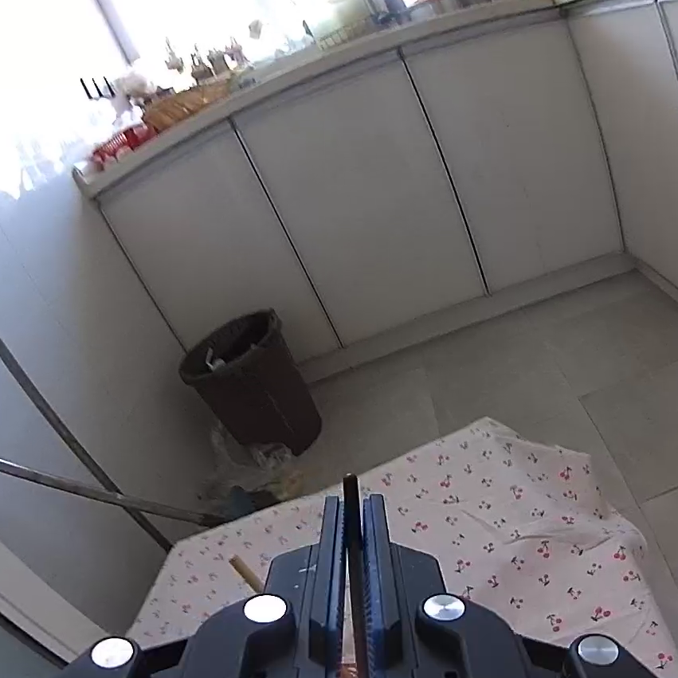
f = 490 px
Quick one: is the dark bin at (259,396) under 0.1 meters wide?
no

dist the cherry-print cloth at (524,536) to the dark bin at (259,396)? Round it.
0.71 meters

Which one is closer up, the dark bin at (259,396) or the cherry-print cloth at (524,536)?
the cherry-print cloth

